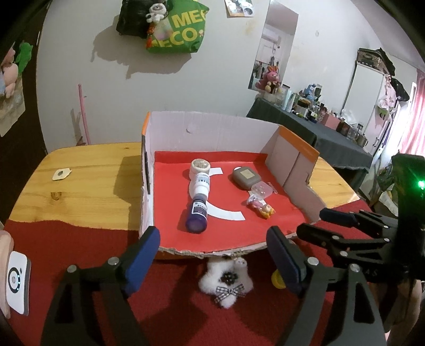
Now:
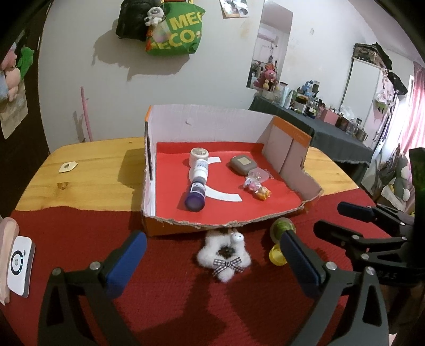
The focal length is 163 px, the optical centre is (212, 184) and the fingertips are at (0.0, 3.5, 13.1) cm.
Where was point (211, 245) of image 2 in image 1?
[213, 272]
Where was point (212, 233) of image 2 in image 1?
[214, 259]
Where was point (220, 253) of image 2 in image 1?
[223, 280]
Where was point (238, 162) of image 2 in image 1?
[241, 175]
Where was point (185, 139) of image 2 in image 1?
[186, 148]
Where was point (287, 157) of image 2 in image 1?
[291, 171]
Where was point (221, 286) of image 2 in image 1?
[223, 311]
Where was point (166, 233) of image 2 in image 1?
[167, 258]
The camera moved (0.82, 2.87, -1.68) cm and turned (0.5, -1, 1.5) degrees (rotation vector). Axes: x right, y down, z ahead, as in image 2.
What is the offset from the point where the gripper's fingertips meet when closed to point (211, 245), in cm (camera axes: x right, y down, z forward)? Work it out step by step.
In image 1: (213, 272)
Lens distortion: too large to triangulate
Estimated depth ≈ 17.8 cm
Right of the camera ≈ -0.2 cm
Down from the camera ≈ 7.0 cm
From the fingertips = (right, down, depth) − fingertips = (-0.2, 7.0, 17.8) − (0.0, 3.5, 13.1) = (-0.2, 3.5, 4.7) cm
Between the fingers? no
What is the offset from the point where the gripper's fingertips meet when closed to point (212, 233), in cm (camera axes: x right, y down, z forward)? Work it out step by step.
In image 1: (214, 259)
Lens distortion: too large to triangulate
Estimated depth ≈ 18.9 cm
Right of the camera ≈ 0.0 cm
Down from the camera ≈ 5.9 cm
From the fingertips = (right, down, depth) − fingertips = (0.0, 5.9, 18.9) − (0.0, 3.5, 13.1) = (0.0, 2.4, 5.8) cm
Between the fingers? no
